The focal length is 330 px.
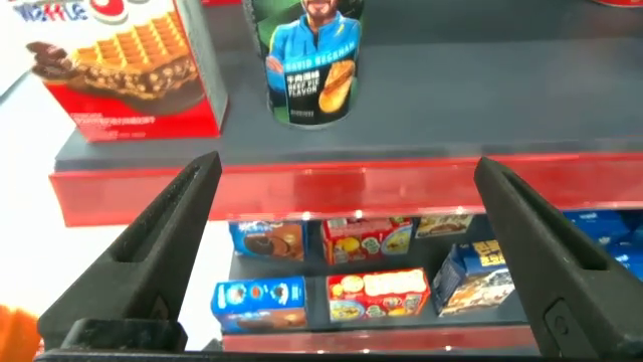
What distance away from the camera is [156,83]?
0.615ft

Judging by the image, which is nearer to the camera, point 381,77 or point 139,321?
point 139,321

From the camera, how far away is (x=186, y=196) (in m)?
0.098

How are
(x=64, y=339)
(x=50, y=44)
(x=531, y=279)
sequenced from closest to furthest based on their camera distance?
1. (x=64, y=339)
2. (x=531, y=279)
3. (x=50, y=44)

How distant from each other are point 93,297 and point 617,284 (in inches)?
4.54

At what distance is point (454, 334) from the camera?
502 mm

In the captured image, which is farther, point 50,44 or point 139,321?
point 50,44

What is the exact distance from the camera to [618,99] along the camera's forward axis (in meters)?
0.234

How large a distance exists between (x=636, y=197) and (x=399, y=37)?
0.685 ft

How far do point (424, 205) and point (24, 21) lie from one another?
23.9cm

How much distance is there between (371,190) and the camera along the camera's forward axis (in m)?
0.210

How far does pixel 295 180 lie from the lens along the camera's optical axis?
0.677ft

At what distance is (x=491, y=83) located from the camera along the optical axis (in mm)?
246

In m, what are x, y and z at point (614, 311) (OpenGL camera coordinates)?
(0.061, -0.026, -0.068)

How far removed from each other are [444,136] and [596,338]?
6.18 inches

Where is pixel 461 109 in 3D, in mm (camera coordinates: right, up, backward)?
(98, 53, -228)

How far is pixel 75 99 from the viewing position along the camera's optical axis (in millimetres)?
193

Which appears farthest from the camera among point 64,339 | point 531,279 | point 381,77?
point 381,77

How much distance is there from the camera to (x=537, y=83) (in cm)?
24.5

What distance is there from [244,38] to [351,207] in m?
0.194

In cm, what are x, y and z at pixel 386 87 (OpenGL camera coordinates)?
(4.8, 7.2, -24.3)

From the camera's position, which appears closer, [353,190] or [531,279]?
[531,279]

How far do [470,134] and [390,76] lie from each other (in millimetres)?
78
